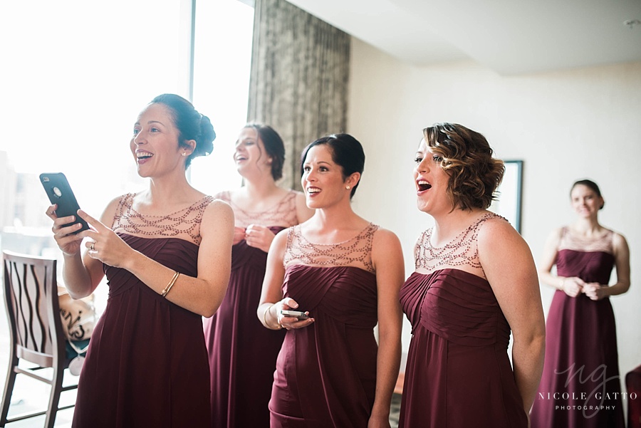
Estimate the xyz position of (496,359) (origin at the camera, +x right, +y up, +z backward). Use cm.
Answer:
(55, -46, -177)

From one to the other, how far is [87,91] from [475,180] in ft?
10.6

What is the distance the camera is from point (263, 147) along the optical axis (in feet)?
10.9

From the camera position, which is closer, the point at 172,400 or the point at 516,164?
the point at 172,400

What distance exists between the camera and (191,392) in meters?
2.01

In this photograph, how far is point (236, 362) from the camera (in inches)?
111

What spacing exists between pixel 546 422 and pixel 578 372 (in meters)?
0.41

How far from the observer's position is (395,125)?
6359 millimetres

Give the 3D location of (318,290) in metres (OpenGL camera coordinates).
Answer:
(-0.01, -0.29, -2.18)

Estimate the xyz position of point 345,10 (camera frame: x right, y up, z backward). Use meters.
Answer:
(0.20, 1.67, -4.62)

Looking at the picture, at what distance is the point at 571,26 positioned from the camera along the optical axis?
3.98 meters

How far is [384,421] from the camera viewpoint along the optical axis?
2.06 m

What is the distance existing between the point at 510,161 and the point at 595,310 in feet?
6.76

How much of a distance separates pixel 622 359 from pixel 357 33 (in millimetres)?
3768

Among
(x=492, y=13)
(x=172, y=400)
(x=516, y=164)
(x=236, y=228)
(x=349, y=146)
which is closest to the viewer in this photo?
(x=172, y=400)

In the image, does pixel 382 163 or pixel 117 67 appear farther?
pixel 382 163

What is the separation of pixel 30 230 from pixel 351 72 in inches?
161

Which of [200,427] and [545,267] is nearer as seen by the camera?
[200,427]

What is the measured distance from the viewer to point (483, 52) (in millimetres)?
4785

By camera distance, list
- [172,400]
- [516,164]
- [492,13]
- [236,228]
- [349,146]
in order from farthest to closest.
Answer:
[516,164] > [492,13] > [236,228] > [349,146] > [172,400]

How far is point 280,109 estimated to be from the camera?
225 inches

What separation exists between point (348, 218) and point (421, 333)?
644 mm

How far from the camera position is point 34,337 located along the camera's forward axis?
336 cm
